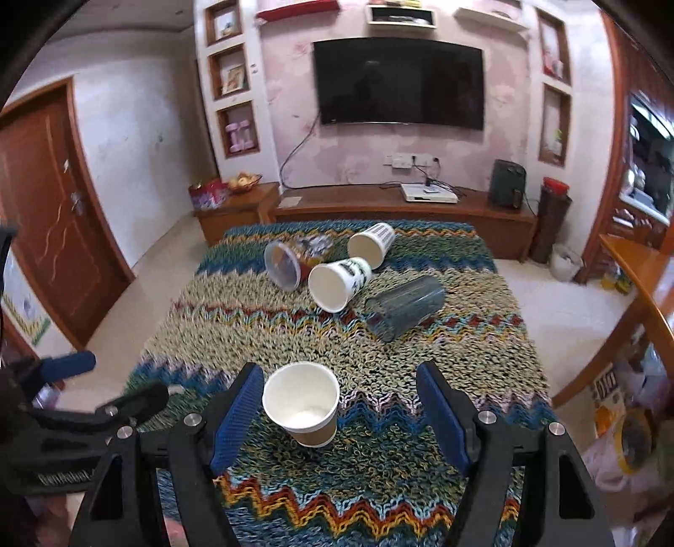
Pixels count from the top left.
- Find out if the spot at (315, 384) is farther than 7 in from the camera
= yes
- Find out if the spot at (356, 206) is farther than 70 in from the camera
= no
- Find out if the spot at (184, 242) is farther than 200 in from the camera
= no
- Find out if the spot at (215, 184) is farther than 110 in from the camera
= no
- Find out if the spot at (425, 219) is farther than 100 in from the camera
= no
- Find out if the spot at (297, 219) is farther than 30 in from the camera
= yes
